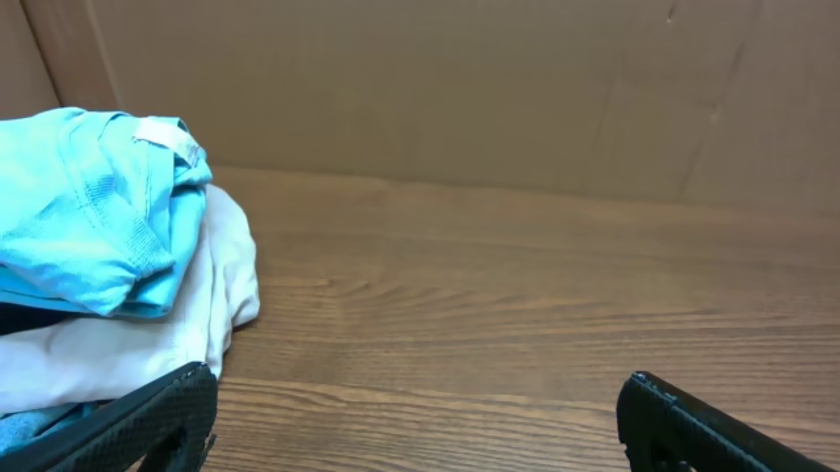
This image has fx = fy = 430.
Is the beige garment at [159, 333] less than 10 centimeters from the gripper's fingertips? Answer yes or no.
No.
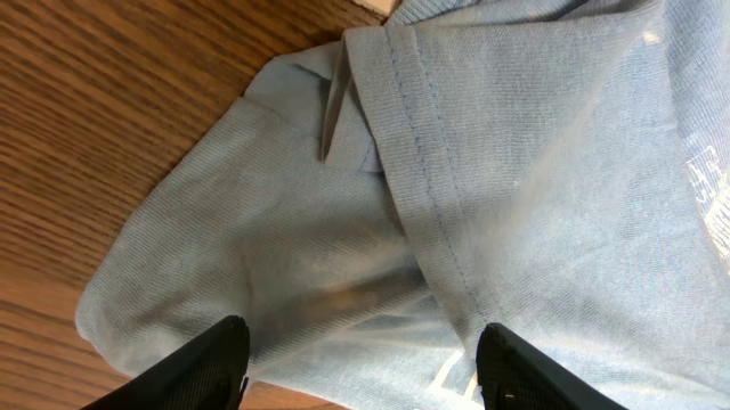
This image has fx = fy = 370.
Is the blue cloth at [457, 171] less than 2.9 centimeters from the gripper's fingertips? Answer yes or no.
No.
